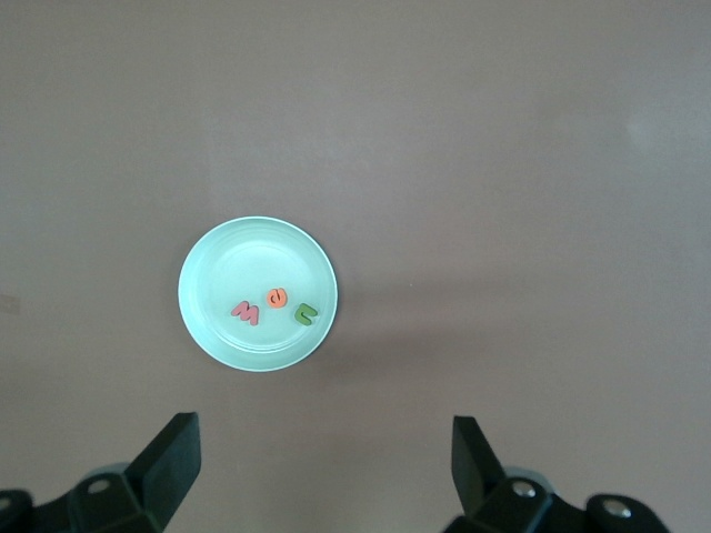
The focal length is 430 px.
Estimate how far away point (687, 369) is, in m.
0.59
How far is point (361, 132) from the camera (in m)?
0.54
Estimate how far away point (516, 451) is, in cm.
60.0
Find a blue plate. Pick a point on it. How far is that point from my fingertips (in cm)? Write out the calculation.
Where the fingertips would meet: pixel (330, 424), depth ≈ 16.4 cm
Blue plate: pixel (258, 289), depth ≈ 56.0 cm
Forward = object depth - fingertip depth = 56.0 - 16.4 = 39.6 cm
Right of the fingertips ≈ -11.9 cm
Down from the fingertips ≈ -3.2 cm
Straight-line distance = sqrt(forward^2 + right^2 + down^2) = sqrt(39.6^2 + (-11.9)^2 + (-3.2)^2) = 41.5 cm
